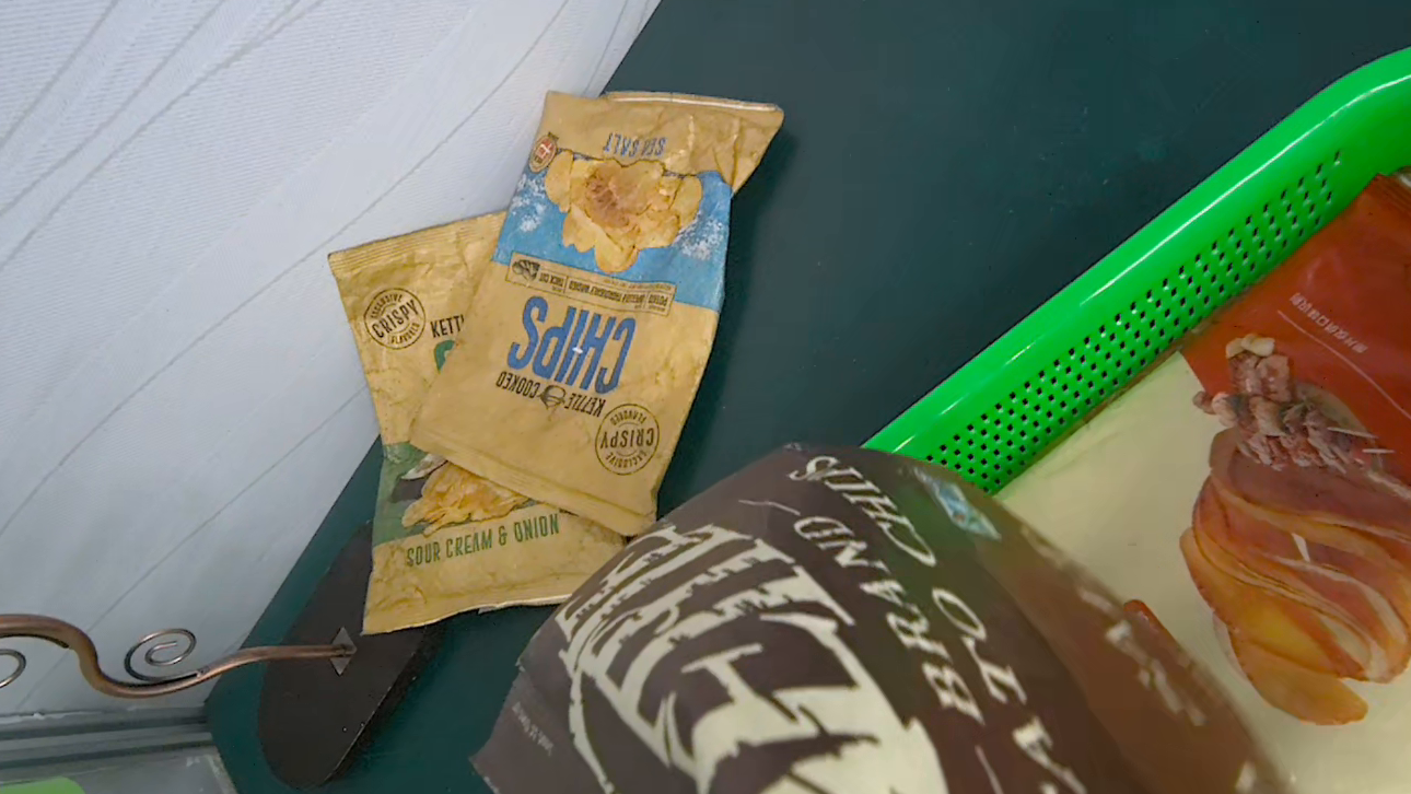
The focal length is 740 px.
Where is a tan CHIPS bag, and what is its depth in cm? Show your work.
Pixel: (559, 399)
Edge pixels: (527, 494), (657, 94)
Size in the image = sqrt((657 - 527)**2 + (494 - 94)**2) = 421 px
Actual size ~ 26.6 cm
Depth = focal length * actual size / size in the image = 740 * 26.6 / 421 = 46.8 cm
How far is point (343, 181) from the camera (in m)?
0.479
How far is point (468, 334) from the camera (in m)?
0.533
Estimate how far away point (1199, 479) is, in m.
0.301
